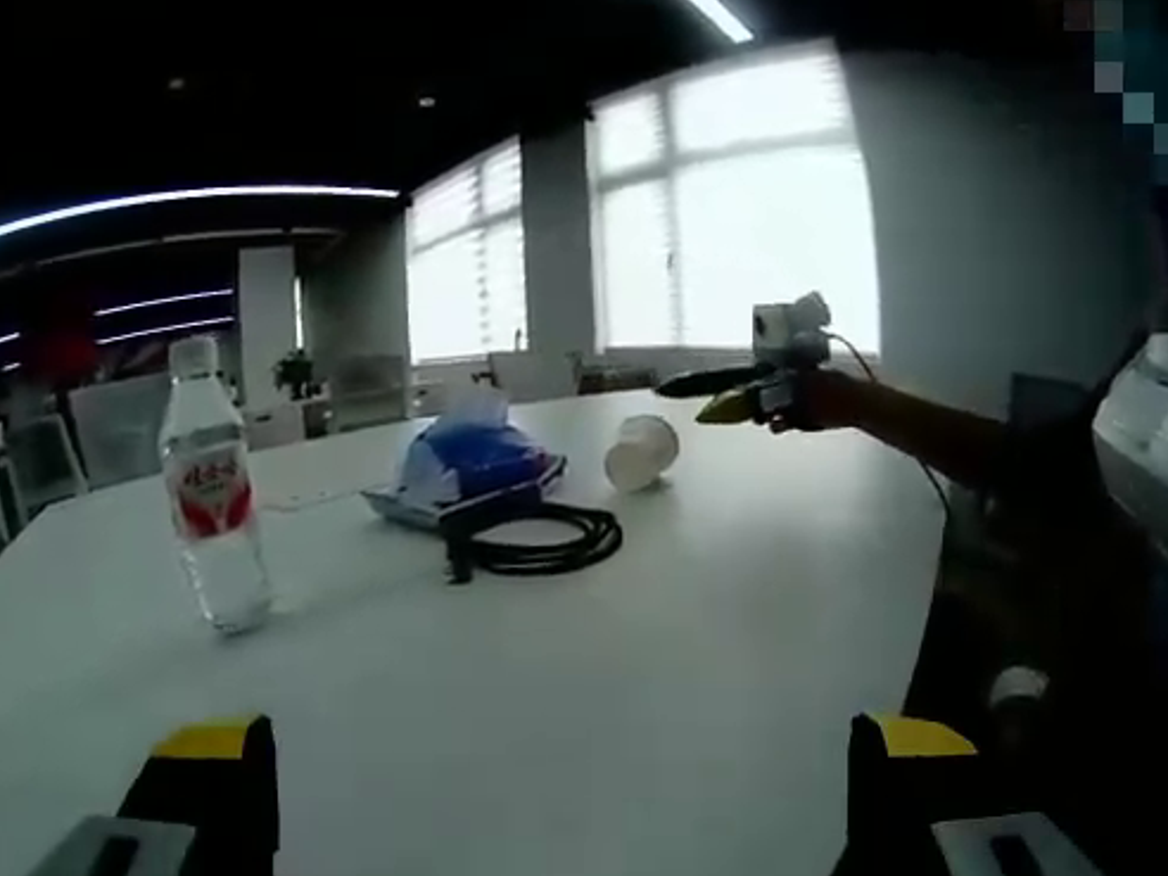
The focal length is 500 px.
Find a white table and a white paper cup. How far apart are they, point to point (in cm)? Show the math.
White table: at (608, 696), depth ≈ 20.7 cm
White paper cup: at (642, 452), depth ≈ 51.4 cm
Gap in the image plane ≈ 13.6 cm
Depth gap = 51.4 − 20.7 = 30.7 cm
Total distance = √(gap in the image plane² + depth gap²) = √(13.6² + 30.7²) = 33.6 cm
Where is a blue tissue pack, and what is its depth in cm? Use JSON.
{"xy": [461, 464], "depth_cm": 45.3}
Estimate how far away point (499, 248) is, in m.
3.764
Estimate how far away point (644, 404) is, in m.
1.279
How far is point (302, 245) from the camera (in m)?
5.287
